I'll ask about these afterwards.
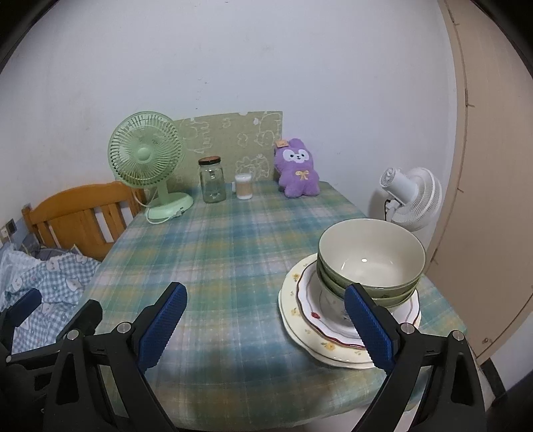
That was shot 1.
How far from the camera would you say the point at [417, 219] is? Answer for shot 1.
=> 62.2 cm
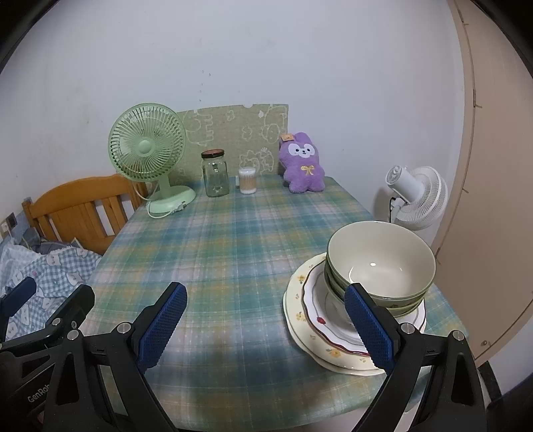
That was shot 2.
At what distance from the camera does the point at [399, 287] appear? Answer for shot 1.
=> 14.7 cm
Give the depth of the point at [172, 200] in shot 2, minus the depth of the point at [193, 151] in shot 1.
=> -9.6 cm
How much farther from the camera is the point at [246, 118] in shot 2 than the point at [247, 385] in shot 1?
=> 44.2 cm
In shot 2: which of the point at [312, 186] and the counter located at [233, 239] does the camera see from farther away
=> the point at [312, 186]
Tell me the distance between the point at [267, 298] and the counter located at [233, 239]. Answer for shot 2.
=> 17.2 cm
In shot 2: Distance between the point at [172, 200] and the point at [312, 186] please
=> 43.8 cm
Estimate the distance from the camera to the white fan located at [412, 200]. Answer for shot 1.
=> 66.5 cm
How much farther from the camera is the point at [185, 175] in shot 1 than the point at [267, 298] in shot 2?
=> 41.1 cm
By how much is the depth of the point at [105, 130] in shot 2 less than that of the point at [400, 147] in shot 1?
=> 22.0 cm
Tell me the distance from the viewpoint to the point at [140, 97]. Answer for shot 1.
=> 52.9 cm
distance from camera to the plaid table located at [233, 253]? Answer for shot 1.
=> 42.0 cm
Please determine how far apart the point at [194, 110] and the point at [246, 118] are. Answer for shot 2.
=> 18.3 cm
